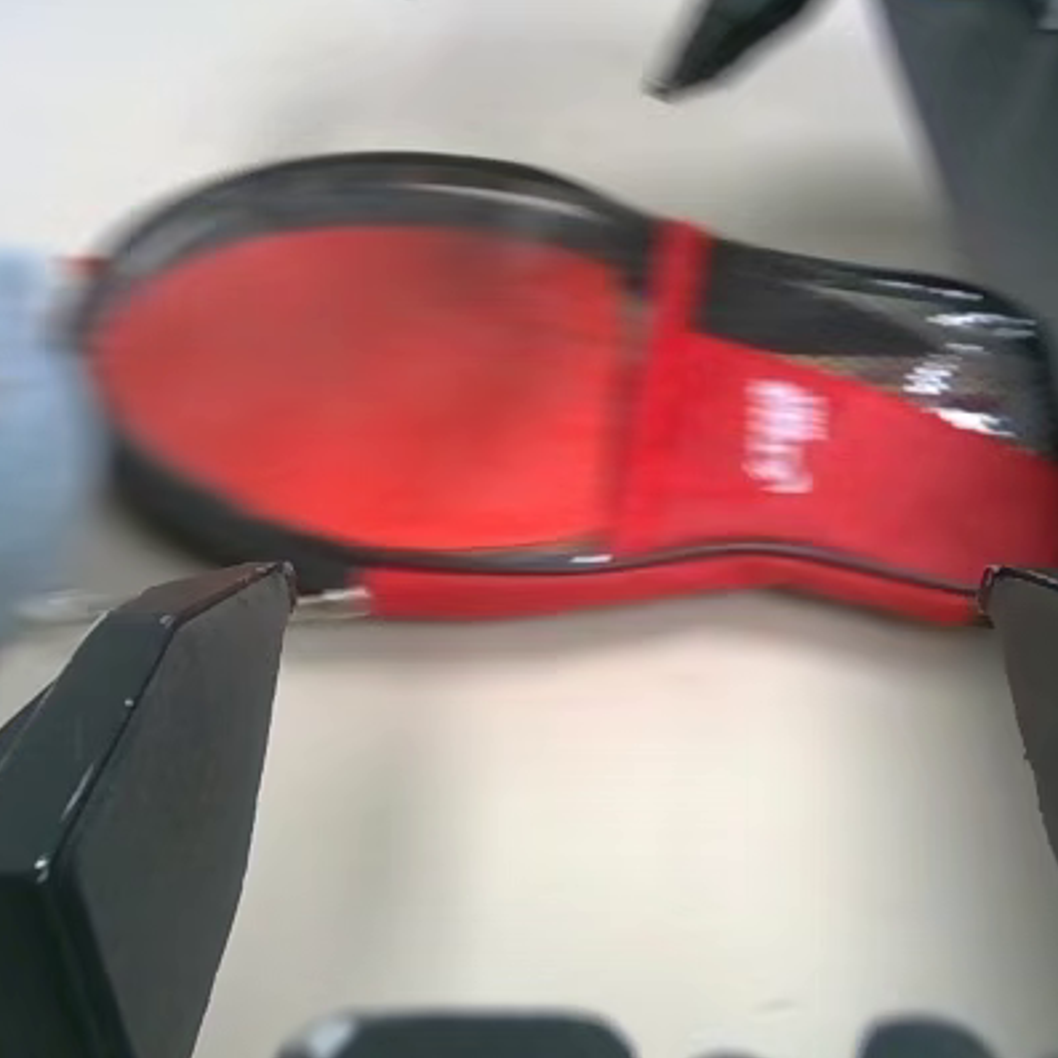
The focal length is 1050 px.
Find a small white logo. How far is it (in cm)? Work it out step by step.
Position in the image: (784, 411)
Endpoints: (747, 437), (827, 437)
Span in pixels = 827 - 747 = 80 px
Actual span ≈ 2.2 cm
Distance = focal length · actual span / span in pixels = 1050 · 2.2 / 80 = 28.9 cm
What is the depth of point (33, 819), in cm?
6.0
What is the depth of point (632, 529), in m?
0.249
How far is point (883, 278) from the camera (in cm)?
32.6
